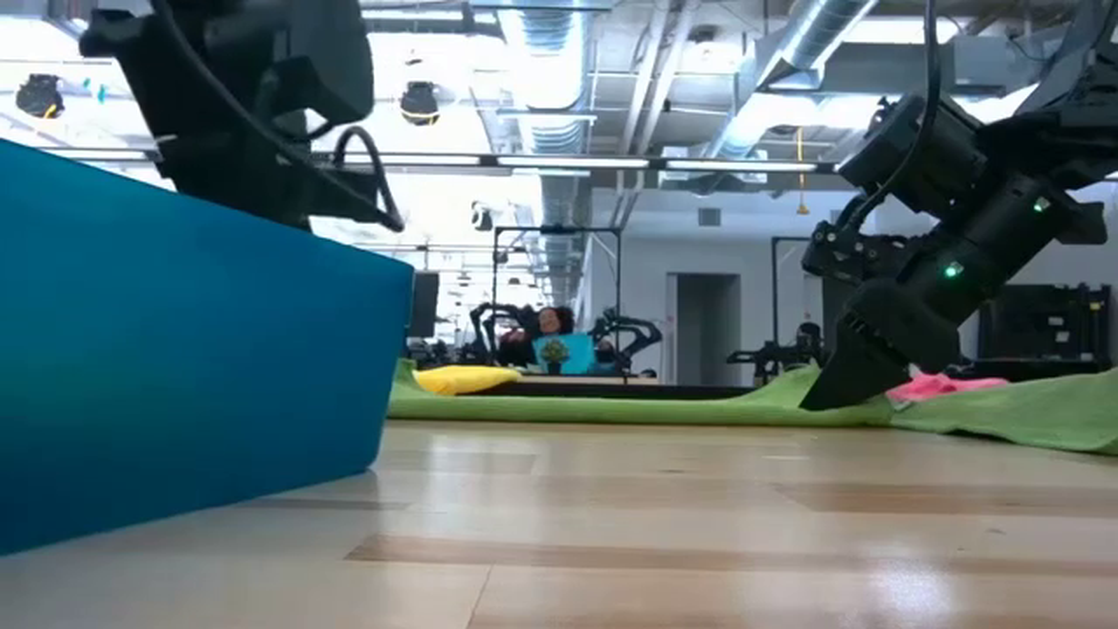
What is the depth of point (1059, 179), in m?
0.366
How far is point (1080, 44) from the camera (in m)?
0.383
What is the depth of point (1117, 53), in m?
0.365
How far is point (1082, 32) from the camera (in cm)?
38.7
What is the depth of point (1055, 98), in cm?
37.1
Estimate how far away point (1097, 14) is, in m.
0.378
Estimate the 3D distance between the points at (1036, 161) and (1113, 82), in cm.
5.7
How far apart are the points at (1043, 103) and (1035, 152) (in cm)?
4.1
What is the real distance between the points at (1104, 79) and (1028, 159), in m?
0.056
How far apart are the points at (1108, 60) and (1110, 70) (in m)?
0.016
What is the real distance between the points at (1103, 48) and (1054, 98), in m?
0.039
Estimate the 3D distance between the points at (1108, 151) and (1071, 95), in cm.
4.1
